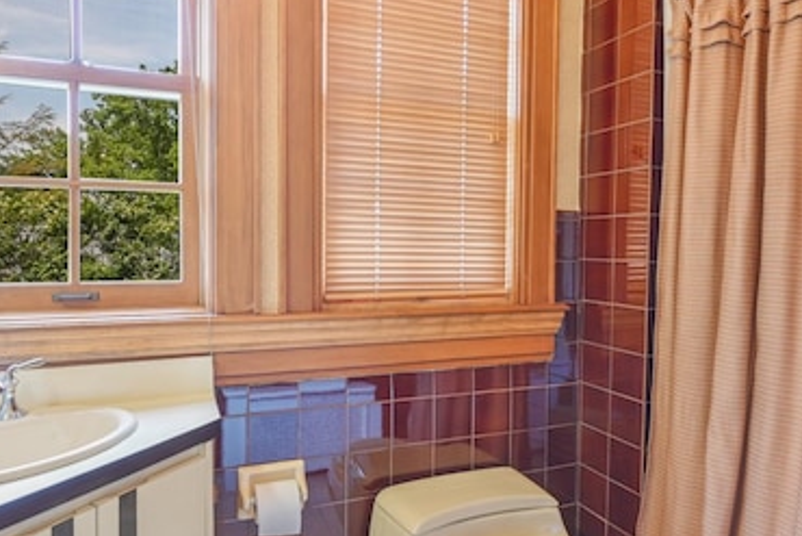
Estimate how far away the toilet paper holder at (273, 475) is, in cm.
148.2
